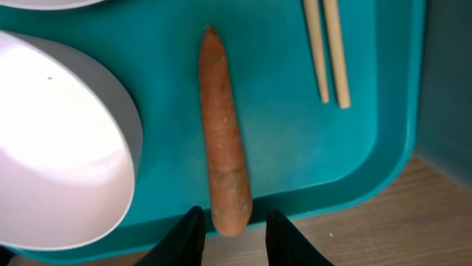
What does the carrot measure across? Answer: It's about 0.020 metres across.
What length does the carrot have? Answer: It measures roughly 0.123 metres.
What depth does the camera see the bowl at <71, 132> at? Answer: Roughly 0.154 metres.
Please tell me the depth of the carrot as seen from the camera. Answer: It's roughly 0.140 metres from the lens.
